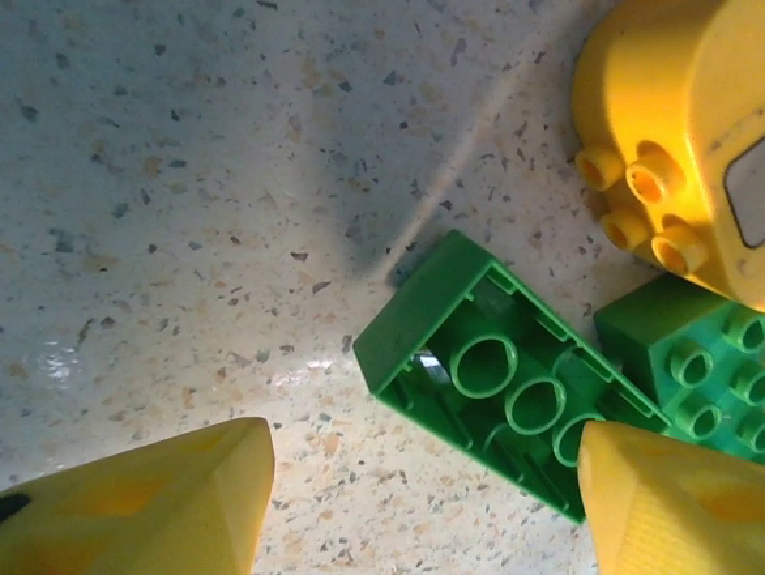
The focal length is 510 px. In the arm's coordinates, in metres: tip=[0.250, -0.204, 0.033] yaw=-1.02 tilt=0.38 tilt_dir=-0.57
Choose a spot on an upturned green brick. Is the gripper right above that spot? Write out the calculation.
Upturned green brick: at (496, 374)
Spot straight below the gripper: (424, 447)
Error right in the image ≈ 0.015 m
Error up in the image ≈ 0.011 m
Image right, in the arm's axes = (cos(yaw), sin(yaw)) = (cos(-1.02), sin(-1.02)) = (0.523, -0.852)
Image up, in the arm's axes = (-sin(yaw), cos(yaw)) = (0.852, 0.523)
Move = error right × image right + error up × image up = 0.015 × (0.523, -0.852) + 0.011 × (0.852, 0.523) = (0.017, -0.007) m
Goal = tip + move = (0.250, -0.204) + (0.017, -0.007) = (0.267, -0.211) m
Distance to move = √(0.017² + (-0.007)²) = 0.018 m
Lined up (within 0.02 m)? 0.018 < 0.02, so yes
